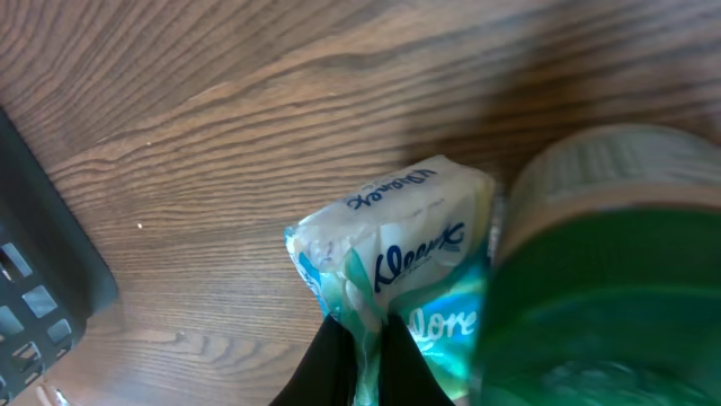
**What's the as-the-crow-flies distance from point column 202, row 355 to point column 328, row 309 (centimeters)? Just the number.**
29.0

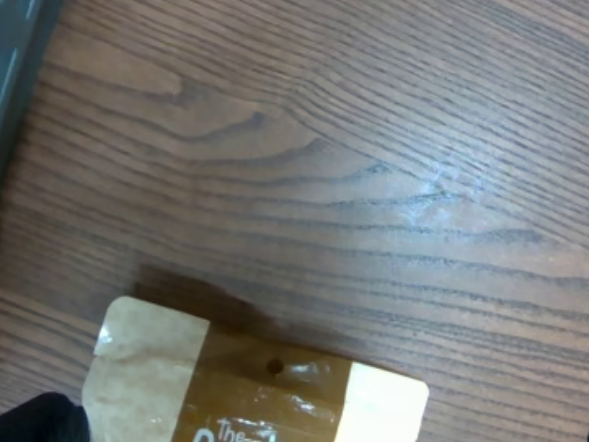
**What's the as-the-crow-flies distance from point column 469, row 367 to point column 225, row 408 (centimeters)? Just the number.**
12.1

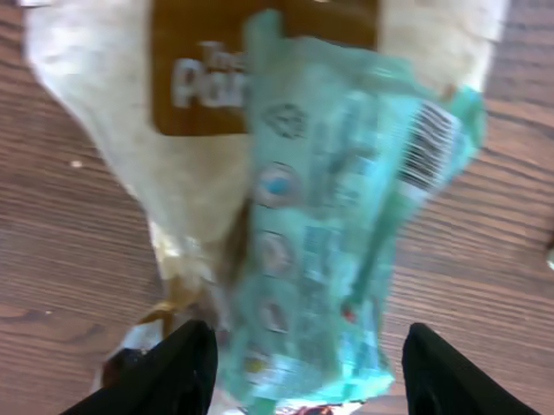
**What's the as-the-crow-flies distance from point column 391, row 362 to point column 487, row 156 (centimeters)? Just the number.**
12.4

